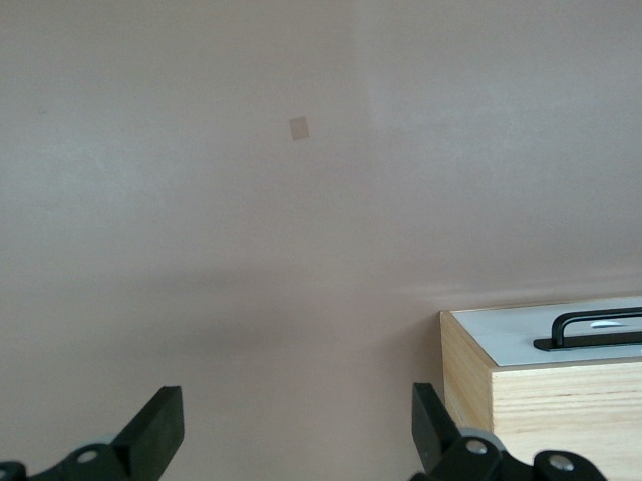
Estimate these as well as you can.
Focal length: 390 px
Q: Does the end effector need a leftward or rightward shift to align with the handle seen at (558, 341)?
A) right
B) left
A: A) right
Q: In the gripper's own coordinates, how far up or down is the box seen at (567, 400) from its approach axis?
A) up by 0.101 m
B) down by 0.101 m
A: B) down by 0.101 m
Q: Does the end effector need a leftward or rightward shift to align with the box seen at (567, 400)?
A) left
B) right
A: B) right
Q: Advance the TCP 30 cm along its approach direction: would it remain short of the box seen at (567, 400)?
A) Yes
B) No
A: B) No
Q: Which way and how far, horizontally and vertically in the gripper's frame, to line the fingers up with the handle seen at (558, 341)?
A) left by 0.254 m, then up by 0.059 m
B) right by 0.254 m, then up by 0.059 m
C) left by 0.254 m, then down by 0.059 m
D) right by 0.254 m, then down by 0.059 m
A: D) right by 0.254 m, then down by 0.059 m
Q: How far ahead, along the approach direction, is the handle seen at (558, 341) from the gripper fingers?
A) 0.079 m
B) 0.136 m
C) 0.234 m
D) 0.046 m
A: C) 0.234 m
